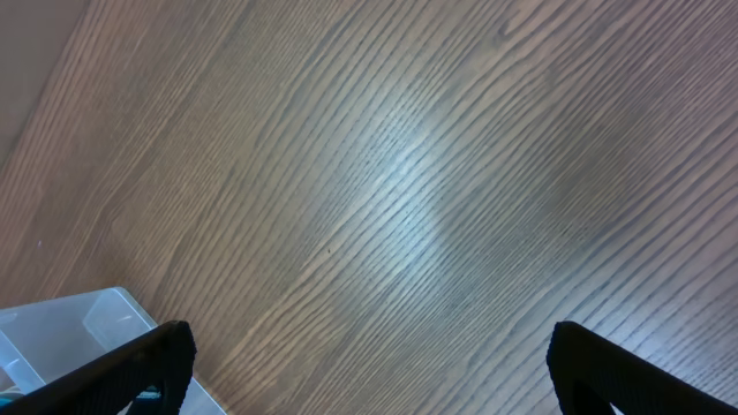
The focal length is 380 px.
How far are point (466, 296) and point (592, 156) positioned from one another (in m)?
0.150

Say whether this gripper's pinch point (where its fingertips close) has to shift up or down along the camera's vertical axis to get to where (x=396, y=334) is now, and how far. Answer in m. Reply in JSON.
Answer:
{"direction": "down", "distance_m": 0.083}

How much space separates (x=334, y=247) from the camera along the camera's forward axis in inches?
13.83

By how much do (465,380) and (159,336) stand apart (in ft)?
1.007

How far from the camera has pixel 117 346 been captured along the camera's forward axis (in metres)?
0.361

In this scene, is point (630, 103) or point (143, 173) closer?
point (630, 103)

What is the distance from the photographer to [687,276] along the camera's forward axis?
0.906 feet

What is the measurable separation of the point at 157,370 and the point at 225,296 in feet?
1.088

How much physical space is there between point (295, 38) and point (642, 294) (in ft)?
1.187

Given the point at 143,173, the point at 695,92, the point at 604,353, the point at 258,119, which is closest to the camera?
the point at 604,353

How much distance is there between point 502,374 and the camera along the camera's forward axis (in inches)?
12.55

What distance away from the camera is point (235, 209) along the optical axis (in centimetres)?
37.7

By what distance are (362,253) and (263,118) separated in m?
0.161

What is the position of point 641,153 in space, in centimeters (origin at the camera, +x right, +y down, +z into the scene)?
(20.7, -3.9, 27.8)

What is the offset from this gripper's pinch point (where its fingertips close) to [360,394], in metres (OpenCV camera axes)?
(-0.005, 0.146, 0.261)

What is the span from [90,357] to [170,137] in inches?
8.68

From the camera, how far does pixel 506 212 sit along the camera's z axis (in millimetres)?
308

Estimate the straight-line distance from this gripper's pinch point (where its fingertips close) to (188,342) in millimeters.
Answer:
45

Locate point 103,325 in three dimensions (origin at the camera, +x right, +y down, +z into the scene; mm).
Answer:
(-262, 119, 370)

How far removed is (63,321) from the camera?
13.52 inches

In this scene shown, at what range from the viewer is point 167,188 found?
0.398 meters

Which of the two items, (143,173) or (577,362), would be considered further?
(143,173)

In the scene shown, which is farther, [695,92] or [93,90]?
[93,90]

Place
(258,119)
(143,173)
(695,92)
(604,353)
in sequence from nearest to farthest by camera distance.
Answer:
1. (604,353)
2. (695,92)
3. (258,119)
4. (143,173)

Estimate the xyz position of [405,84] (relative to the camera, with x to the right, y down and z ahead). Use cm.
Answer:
(3.4, -10.4, 32.2)

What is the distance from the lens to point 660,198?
0.910ft

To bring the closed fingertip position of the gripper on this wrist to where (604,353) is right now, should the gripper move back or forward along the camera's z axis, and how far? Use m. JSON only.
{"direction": "back", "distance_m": 0.021}
